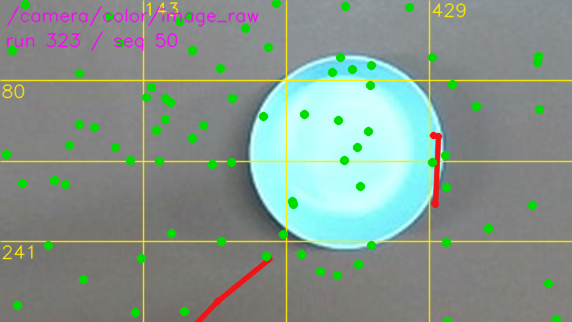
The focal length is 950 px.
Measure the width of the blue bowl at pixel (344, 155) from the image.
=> 125 mm
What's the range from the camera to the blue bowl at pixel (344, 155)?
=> 631 mm
